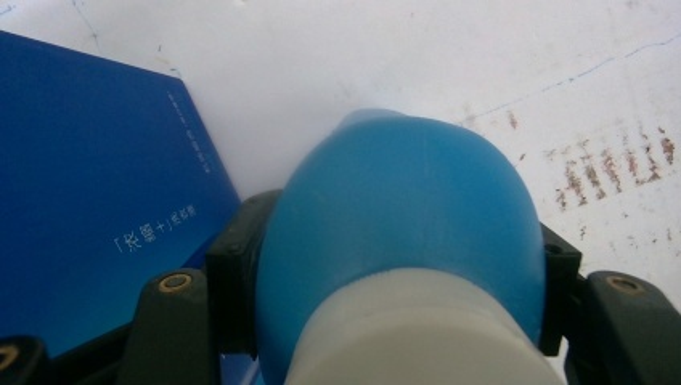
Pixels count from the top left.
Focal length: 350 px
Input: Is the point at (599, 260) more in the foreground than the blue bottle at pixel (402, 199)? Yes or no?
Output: No.
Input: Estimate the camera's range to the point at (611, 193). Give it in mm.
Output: Approx. 217 millimeters.
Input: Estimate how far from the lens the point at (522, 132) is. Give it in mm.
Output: Approx. 211 millimeters.
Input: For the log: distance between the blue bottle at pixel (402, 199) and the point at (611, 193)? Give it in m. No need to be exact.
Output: Approx. 0.22 meters.
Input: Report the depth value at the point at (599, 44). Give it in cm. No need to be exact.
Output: Approx. 20 centimeters.
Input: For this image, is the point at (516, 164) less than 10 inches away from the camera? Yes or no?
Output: Yes.
